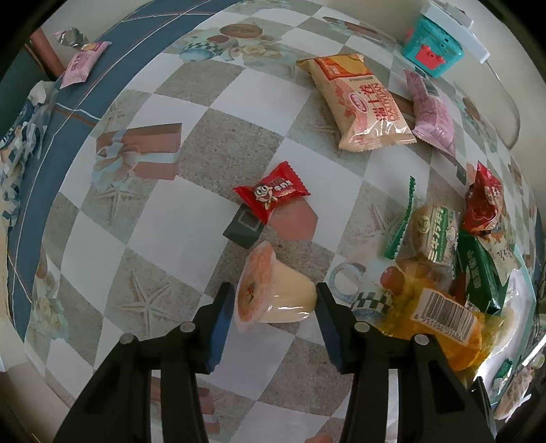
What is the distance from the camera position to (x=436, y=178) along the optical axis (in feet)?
0.495

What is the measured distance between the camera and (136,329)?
11.5 centimetres

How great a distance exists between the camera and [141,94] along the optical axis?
0.443ft

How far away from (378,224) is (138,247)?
0.170m

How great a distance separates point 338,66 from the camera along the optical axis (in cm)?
12.1

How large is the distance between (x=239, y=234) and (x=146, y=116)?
13.2 centimetres

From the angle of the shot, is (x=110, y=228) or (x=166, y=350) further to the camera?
(x=110, y=228)

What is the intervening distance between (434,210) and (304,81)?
153mm

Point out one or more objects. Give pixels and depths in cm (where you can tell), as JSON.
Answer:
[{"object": "small pudding cup", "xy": [273, 293]}, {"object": "orange-cream wafer pack", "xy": [364, 102], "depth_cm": 11.7}, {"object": "red candy", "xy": [271, 193], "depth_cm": 11.8}]

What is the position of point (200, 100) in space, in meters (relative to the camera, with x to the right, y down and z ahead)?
(-0.058, -0.109, 0.139)

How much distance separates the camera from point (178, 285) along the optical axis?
122 mm

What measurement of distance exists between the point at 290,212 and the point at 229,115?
8.9 centimetres

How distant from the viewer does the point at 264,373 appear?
120 mm

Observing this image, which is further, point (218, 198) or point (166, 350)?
point (218, 198)

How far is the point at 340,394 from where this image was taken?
0.398 ft

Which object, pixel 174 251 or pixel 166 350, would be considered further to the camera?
pixel 174 251

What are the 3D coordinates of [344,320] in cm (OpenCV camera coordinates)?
(3.1, 3.8, 8.2)

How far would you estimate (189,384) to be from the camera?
0.161ft
